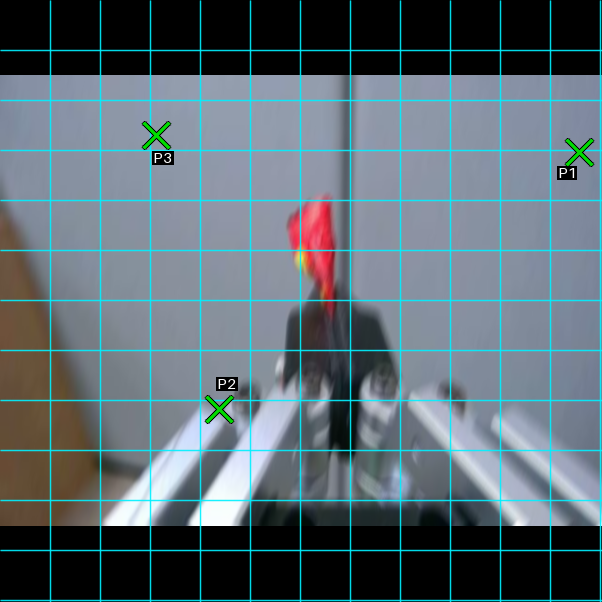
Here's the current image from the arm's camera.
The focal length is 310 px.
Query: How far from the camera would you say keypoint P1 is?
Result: Maybe 28.7 centimeters.
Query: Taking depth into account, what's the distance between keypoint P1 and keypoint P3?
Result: Somewhere around 47.2 centimeters.
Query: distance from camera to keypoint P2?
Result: Roughly 56.2 centimeters.
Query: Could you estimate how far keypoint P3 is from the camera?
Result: 40.1 centimeters, roughly.
